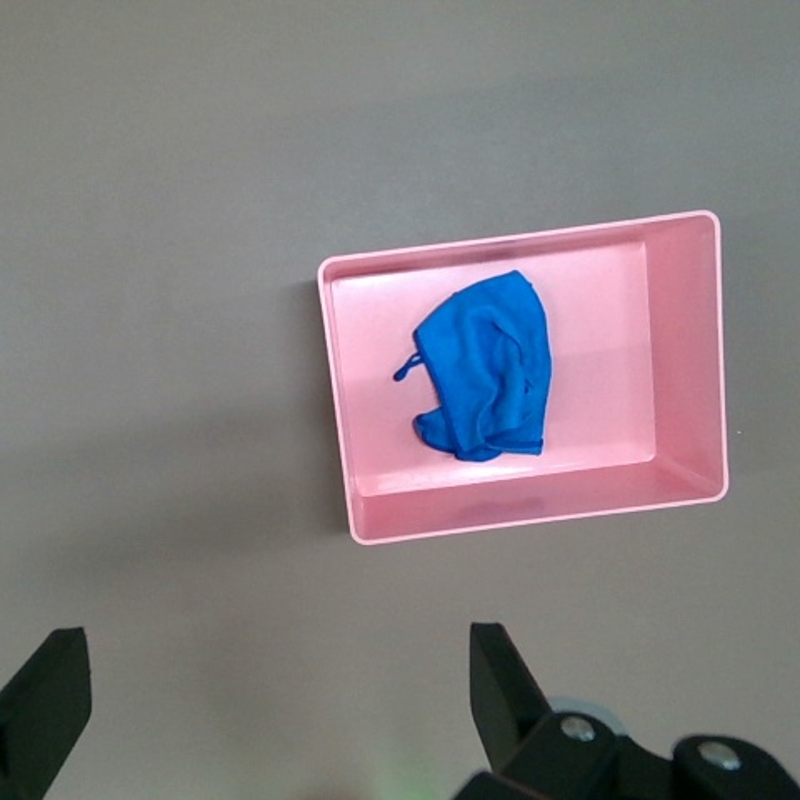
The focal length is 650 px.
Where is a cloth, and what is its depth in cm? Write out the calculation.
Pixel: (482, 340)
Edges: (463, 291), (483, 460)
Apparent size = sqrt((483 - 463)**2 + (460 - 291)**2) = 170 px
Real size ~ 15.9 cm
Depth = focal length * real size / apparent size = 650 * 15.9 / 170 = 60.8 cm
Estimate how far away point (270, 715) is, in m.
0.678
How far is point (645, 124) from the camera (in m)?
0.582
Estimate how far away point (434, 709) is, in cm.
67.6
